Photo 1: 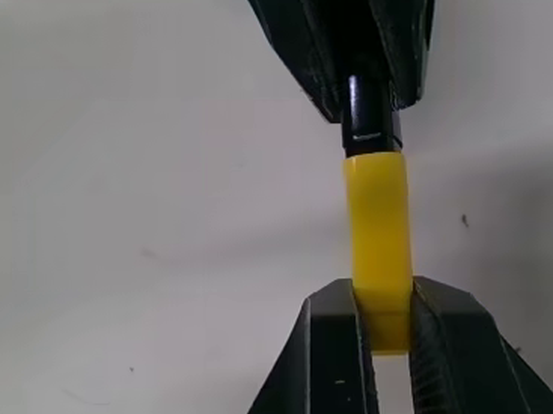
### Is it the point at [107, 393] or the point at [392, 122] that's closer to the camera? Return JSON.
{"value": "point at [392, 122]"}

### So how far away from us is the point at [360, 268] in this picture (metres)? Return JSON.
{"value_m": 0.092}

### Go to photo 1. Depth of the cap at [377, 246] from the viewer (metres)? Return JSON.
{"value_m": 0.092}

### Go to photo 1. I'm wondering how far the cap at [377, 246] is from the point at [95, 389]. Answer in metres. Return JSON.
{"value_m": 0.088}

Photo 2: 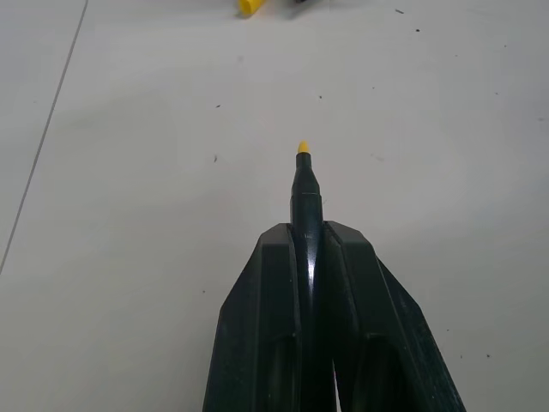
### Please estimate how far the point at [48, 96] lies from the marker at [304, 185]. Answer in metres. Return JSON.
{"value_m": 0.211}

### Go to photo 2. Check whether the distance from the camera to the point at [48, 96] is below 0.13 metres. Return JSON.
{"value": false}

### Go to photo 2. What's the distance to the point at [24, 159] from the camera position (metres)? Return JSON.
{"value_m": 0.198}

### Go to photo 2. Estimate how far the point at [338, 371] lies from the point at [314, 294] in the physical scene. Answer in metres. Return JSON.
{"value_m": 0.017}

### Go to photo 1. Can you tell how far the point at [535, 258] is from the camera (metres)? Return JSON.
{"value_m": 0.152}

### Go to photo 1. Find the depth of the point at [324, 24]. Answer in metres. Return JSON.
{"value_m": 0.093}

